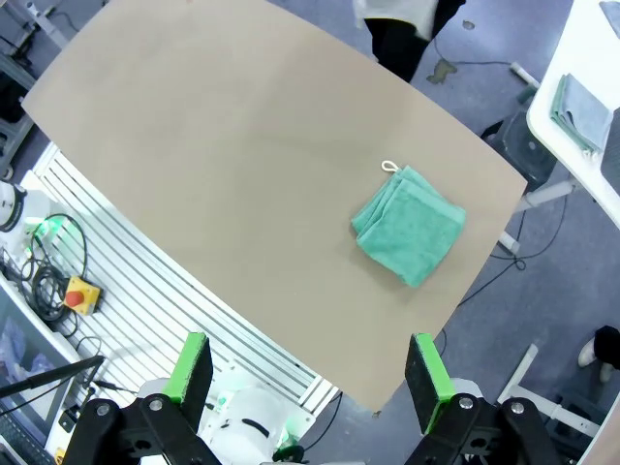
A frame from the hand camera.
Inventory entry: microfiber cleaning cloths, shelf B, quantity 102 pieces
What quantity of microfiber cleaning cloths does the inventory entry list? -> The entry lists 102 pieces.
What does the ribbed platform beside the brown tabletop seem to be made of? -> Metal, likely aluminum
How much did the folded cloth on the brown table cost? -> Can't tell from the photo
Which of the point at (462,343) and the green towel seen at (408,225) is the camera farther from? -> The point at (462,343).
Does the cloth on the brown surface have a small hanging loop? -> Yes, it does
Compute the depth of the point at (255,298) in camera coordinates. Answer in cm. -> 65 cm.
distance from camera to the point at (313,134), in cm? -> 68 cm.
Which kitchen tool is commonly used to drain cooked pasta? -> A colander
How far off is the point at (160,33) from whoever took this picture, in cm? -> 71 cm.
